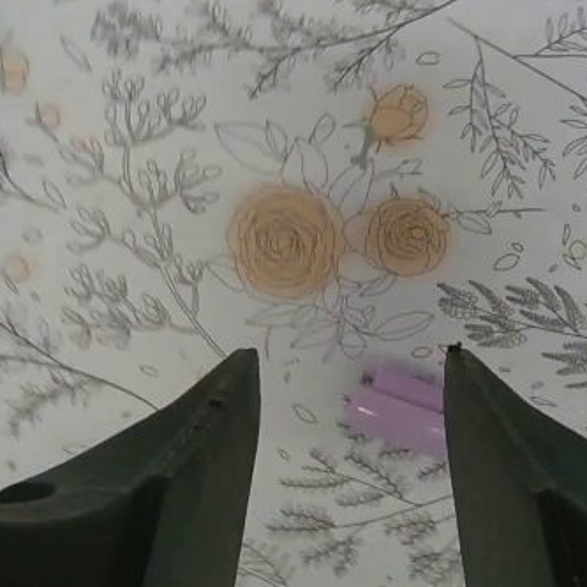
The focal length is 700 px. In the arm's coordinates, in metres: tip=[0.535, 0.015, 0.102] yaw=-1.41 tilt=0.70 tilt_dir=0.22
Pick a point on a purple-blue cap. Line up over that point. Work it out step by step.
Purple-blue cap: pixel (399, 385)
Spot straight below the gripper: (368, 287)
Offset right in the image ≈ 0.012 m
Offset up in the image ≈ -0.034 m
Image right, in the arm's axes = (cos(yaw), sin(yaw)) = (cos(-1.41), sin(-1.41)) = (0.160, -0.987)
Image up, in the arm's axes = (-sin(yaw), cos(yaw)) = (0.987, 0.160)
Move = offset right * image right + offset up * image up = 0.012 * (0.160, -0.987) + (-0.034) * (0.987, 0.160) = (-0.032, -0.017) m
New position = tip + move = (0.535, 0.015) + (-0.032, -0.017) = (0.503, -0.002) m
Length of the move = sqrt((-0.032)^2 + (-0.017)^2) = 0.036 m
Lined up already (within 0.02 m)? 0.036 >= 0.02, so no
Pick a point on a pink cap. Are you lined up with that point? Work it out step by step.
Pink cap: pixel (376, 415)
Spot straight below the gripper: (368, 287)
Offset right in the image ≈ 0.004 m
Offset up in the image ≈ -0.045 m
Image right, in the arm's axes = (cos(yaw), sin(yaw)) = (cos(-1.41), sin(-1.41)) = (0.160, -0.987)
Image up, in the arm's axes = (-sin(yaw), cos(yaw)) = (0.987, 0.160)
Move = offset right * image right + offset up * image up = 0.004 * (0.160, -0.987) + (-0.045) * (0.987, 0.160) = (-0.044, -0.011) m
New position = tip + move = (0.535, 0.015) + (-0.044, -0.011) = (0.491, 0.004) m
Length of the move = sqrt((-0.044)^2 + (-0.011)^2) = 0.045 m
Lined up (within 0.02 m)? 0.045 >= 0.02, so no
